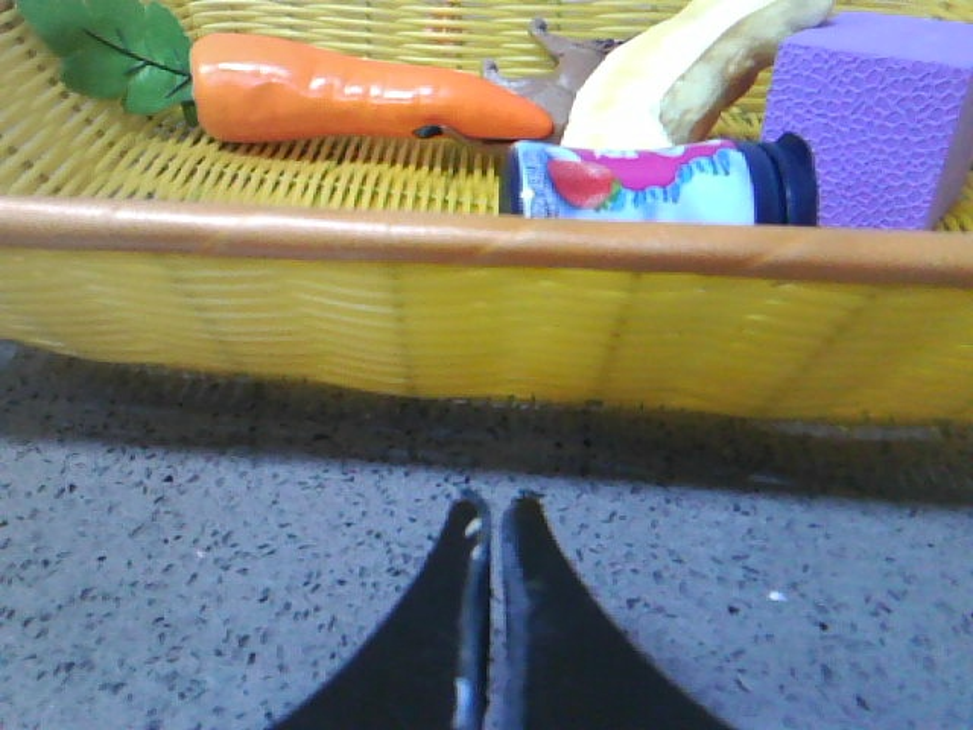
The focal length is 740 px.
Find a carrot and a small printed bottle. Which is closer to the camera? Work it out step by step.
Carrot: pixel (262, 87), depth ≈ 28.6 cm
Small printed bottle: pixel (721, 181), depth ≈ 19.7 cm
Comparison: 19.7 < 28.6
Answer: small printed bottle
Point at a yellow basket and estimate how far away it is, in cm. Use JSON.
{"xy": [350, 262], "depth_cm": 13.4}
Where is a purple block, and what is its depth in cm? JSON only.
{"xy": [873, 87], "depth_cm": 24.0}
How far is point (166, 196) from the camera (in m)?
0.269
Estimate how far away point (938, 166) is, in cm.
23.9
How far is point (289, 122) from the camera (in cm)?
29.4
